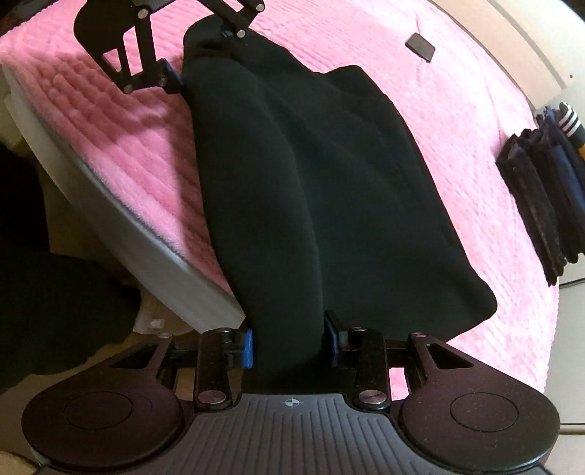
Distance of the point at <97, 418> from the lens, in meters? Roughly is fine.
It's roughly 0.04m from the lens.
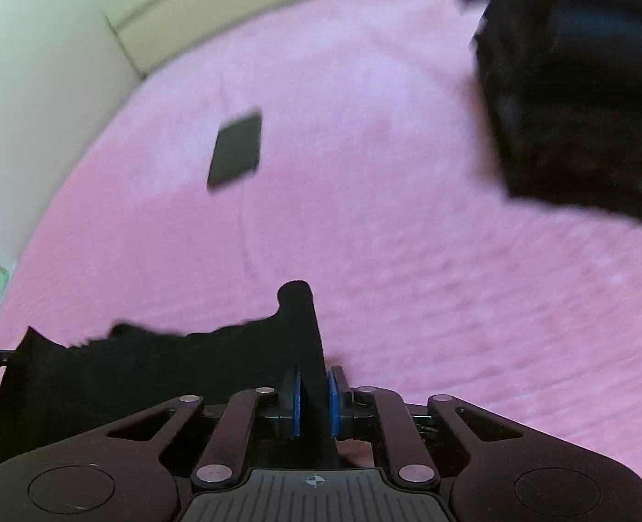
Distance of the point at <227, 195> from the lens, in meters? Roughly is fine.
It's roughly 0.41m from the lens.
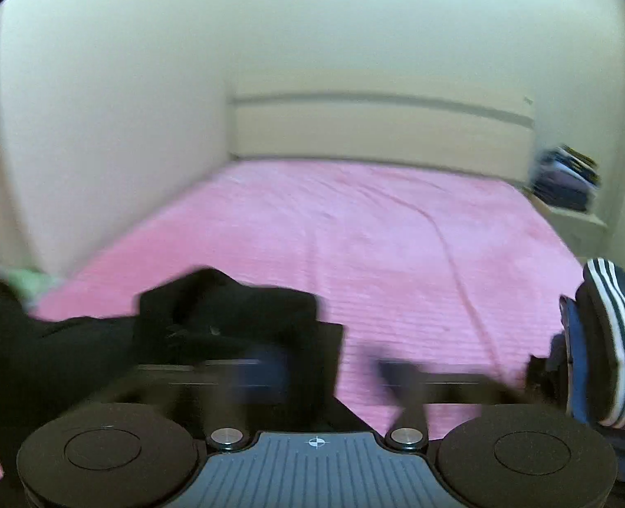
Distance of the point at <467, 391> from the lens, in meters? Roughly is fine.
It's roughly 0.08m from the lens.
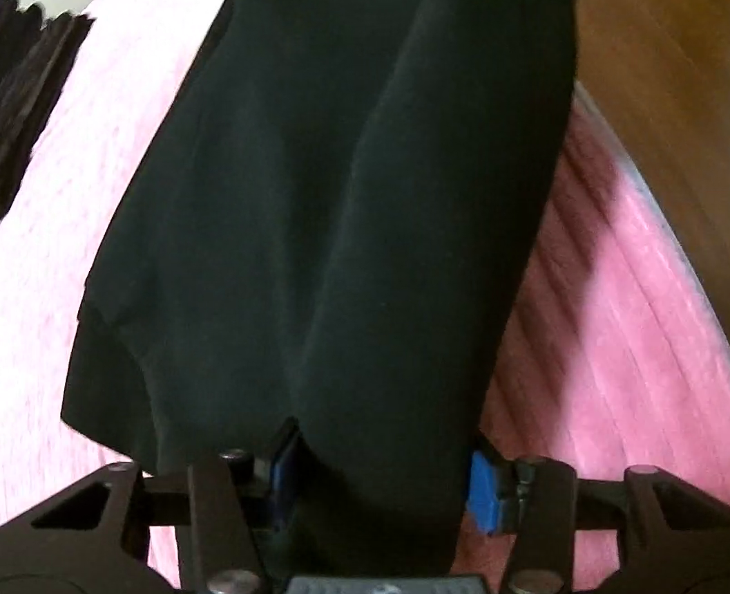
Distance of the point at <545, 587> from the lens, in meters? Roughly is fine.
It's roughly 0.06m from the lens.
